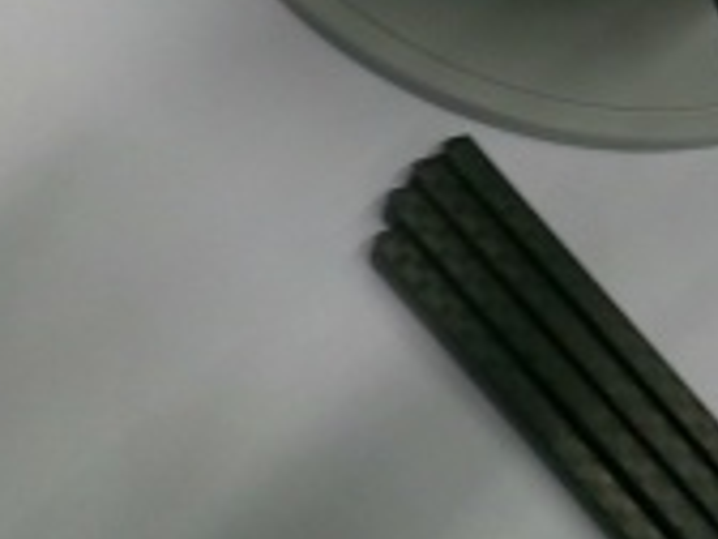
Input: Is point (267, 370) less than 6.6 cm away from where the picture was taken?
A) Yes
B) No
Output: B) No
Input: What distance is point (681, 408) from the camera at?
A) 14.6 cm
B) 7.0 cm
C) 3.3 cm
D) 1.6 cm
Output: A) 14.6 cm
Input: Depth of point (121, 412) from the viewer?
A) 7.4 cm
B) 13.5 cm
Output: B) 13.5 cm
Input: Find the distance between point (232, 263) and the camera.
A) 14.4 cm
B) 30.3 cm
Output: A) 14.4 cm
Input: what is distance of point (297, 250) to the camera
A) 14.6 cm
B) 8.7 cm
C) 24.4 cm
D) 5.2 cm
Output: A) 14.6 cm
Input: Is point (245, 113) less than 8 cm away from where the picture was taken?
A) Yes
B) No
Output: B) No
